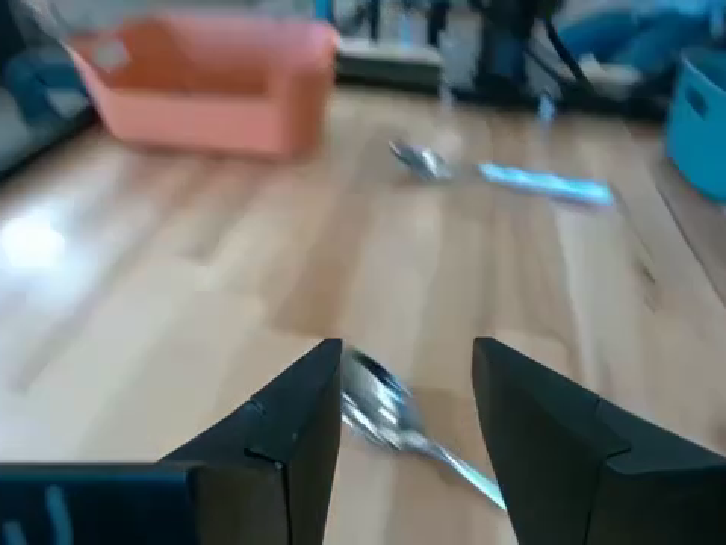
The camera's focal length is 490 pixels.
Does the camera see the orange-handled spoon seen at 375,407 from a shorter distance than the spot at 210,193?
Yes.

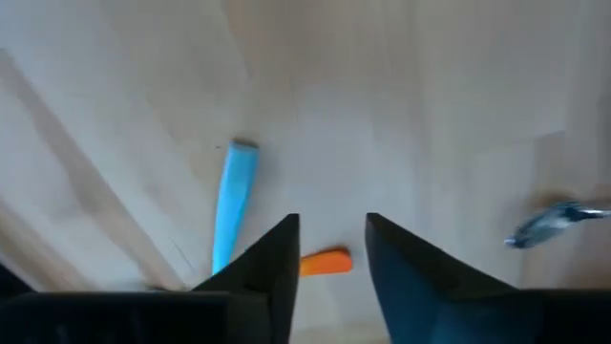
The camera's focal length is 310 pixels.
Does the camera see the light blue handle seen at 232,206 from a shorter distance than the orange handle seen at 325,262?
Yes.

